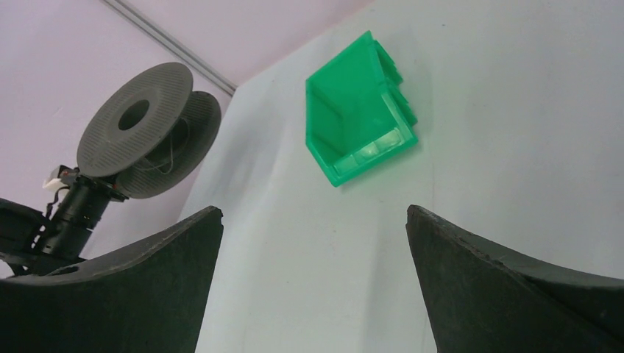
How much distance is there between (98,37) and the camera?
0.79m

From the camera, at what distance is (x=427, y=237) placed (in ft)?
0.41

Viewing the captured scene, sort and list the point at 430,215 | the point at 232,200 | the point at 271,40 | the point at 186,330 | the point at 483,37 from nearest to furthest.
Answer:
1. the point at 186,330
2. the point at 430,215
3. the point at 483,37
4. the point at 232,200
5. the point at 271,40

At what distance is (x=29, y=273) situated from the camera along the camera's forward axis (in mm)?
422

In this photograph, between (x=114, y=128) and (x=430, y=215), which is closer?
(x=430, y=215)

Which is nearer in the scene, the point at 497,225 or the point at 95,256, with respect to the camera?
the point at 497,225

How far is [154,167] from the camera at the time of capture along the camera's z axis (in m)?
0.41

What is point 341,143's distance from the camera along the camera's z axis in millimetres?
456

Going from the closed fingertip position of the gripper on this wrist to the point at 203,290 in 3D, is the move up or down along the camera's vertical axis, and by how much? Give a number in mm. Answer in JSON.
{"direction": "down", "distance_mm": 27}

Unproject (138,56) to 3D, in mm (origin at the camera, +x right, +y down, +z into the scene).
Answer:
(-477, -330, 851)

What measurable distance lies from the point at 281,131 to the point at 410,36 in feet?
0.94

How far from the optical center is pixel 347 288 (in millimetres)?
347

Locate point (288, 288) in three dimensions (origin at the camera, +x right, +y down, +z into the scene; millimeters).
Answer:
(-33, 143, 409)

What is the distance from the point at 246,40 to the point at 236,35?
29mm

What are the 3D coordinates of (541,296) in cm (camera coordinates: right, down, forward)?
(4.5, 2.3, 6.2)

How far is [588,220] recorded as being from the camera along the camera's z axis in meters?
0.23

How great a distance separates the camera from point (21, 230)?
41.8 centimetres

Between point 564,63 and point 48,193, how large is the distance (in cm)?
90.4

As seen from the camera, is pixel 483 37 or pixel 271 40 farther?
pixel 271 40

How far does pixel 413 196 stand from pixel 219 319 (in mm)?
345

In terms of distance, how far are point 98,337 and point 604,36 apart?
415mm

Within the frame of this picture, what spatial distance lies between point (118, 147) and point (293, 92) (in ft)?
1.23

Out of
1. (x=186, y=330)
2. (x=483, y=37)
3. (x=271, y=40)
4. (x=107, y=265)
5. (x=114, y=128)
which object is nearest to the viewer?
(x=107, y=265)

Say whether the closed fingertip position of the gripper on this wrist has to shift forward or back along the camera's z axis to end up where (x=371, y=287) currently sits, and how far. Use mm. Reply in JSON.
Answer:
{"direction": "forward", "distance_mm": 178}

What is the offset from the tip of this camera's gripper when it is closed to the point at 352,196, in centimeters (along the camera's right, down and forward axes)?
(5.0, 0.7, 26.0)

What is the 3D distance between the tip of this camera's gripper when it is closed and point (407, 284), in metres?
0.20

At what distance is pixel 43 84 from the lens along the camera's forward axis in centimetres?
69.4
